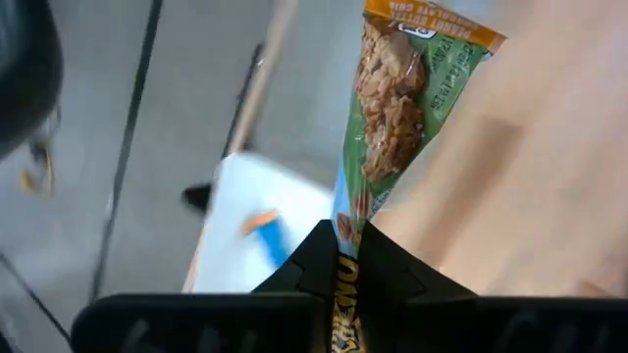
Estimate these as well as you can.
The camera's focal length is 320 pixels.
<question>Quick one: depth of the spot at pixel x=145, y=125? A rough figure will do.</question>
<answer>175 cm</answer>
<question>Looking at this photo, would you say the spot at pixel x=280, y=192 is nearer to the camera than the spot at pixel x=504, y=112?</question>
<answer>No</answer>
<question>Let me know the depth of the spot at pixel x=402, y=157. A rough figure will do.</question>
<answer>8 cm</answer>
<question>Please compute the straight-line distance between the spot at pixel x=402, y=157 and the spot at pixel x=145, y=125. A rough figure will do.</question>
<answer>196 cm</answer>
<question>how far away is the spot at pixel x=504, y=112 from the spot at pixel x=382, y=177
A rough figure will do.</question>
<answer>24 cm</answer>
